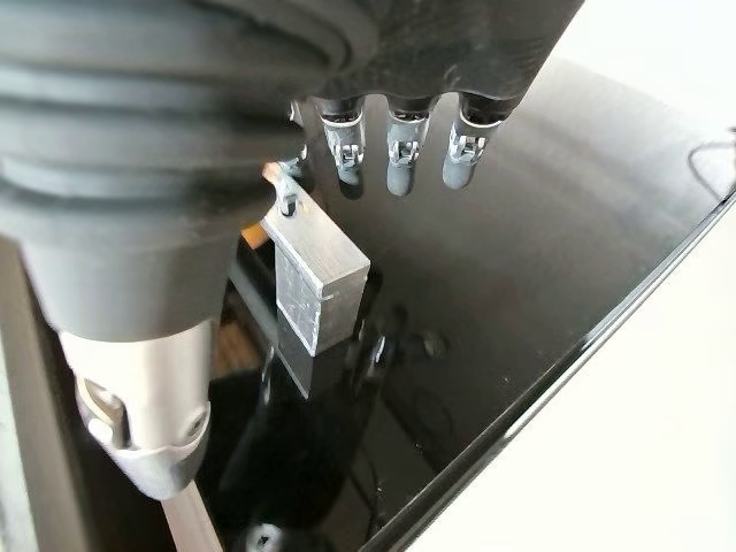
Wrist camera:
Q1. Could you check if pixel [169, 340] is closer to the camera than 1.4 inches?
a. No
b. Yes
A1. a.

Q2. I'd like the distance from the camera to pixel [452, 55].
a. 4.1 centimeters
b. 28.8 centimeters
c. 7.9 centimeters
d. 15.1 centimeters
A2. c.

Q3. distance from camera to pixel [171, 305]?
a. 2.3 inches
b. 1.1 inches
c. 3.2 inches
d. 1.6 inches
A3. c.

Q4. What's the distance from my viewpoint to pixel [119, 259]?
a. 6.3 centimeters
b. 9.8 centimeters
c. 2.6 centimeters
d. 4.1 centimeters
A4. a.

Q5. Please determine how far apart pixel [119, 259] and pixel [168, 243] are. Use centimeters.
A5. 0.9 centimeters

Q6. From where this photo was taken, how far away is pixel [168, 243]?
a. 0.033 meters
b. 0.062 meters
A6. b.

